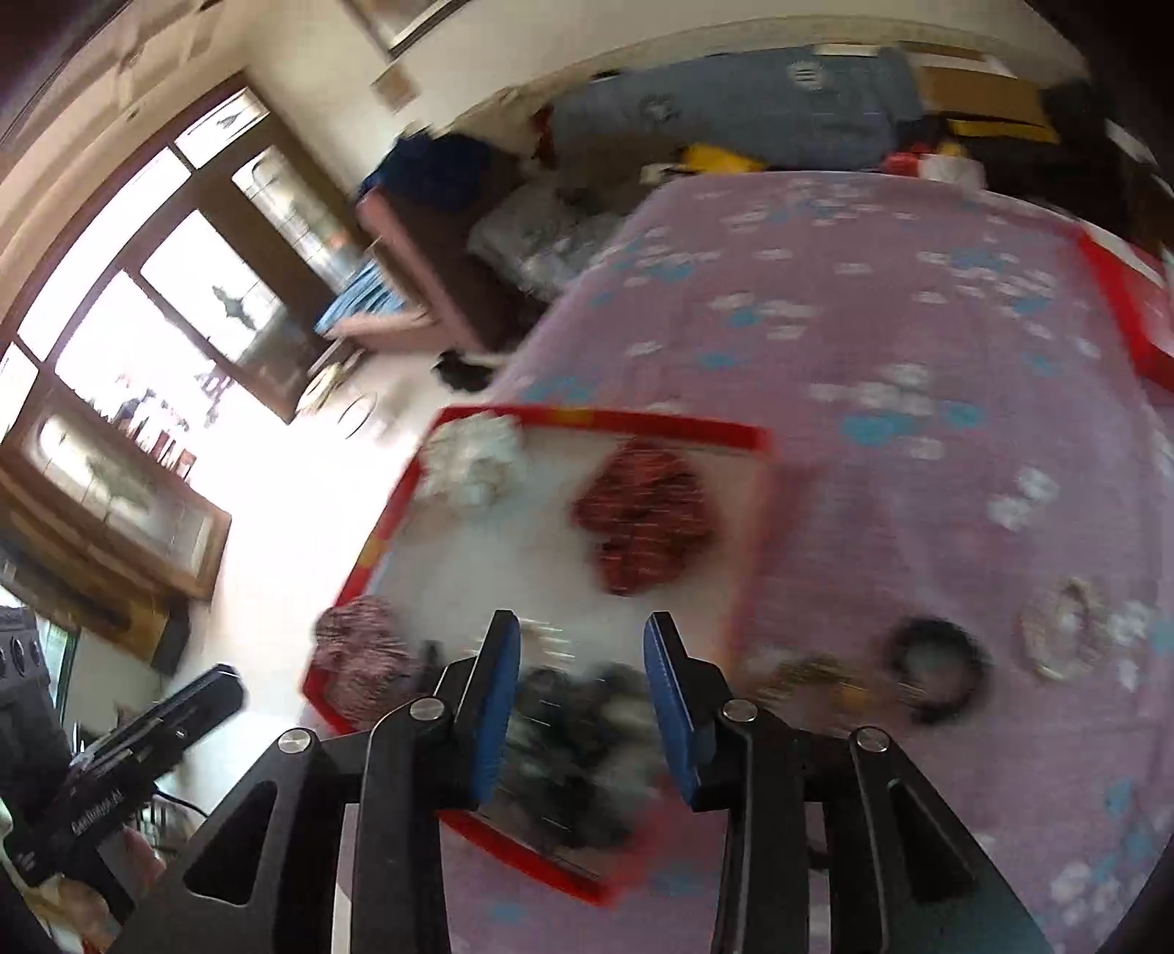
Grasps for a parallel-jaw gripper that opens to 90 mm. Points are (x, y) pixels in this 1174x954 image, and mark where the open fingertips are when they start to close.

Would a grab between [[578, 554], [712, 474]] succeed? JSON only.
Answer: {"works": true}

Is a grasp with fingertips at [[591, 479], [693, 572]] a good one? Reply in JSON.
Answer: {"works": true}

